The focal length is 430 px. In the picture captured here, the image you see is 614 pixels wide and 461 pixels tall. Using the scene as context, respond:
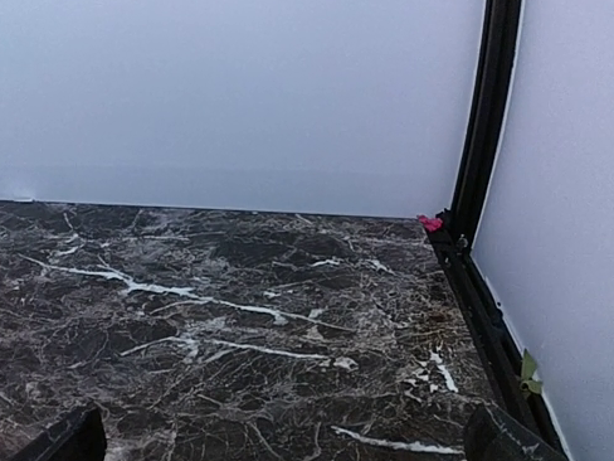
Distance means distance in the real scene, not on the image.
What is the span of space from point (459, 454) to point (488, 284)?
26.3 cm

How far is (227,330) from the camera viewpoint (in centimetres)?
31.3

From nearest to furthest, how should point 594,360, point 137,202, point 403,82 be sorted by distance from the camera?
point 594,360
point 403,82
point 137,202

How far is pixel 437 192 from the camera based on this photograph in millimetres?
505

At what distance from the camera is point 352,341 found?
1.024ft

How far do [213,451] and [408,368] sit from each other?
146 millimetres

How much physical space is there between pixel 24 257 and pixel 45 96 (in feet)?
0.663

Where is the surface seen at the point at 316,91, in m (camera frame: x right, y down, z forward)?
(0.011, -0.148, 0.444)

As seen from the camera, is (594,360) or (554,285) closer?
(594,360)

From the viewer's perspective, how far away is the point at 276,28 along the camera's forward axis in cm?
41.0

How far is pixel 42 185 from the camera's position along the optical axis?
0.489m

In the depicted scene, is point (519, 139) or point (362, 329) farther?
point (519, 139)

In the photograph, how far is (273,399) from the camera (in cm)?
26.1

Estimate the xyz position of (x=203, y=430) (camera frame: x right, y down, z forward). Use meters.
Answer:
(-0.061, 0.120, 0.235)

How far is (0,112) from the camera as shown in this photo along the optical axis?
17.26 inches

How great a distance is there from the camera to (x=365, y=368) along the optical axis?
0.290m

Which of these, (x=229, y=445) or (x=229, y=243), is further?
(x=229, y=243)

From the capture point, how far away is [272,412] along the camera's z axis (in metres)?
0.253

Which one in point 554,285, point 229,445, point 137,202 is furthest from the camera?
point 137,202

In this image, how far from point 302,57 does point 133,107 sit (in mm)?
197

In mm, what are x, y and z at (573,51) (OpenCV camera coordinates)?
(223, -146, 291)

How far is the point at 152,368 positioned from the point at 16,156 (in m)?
0.385

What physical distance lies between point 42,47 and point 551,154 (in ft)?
1.793
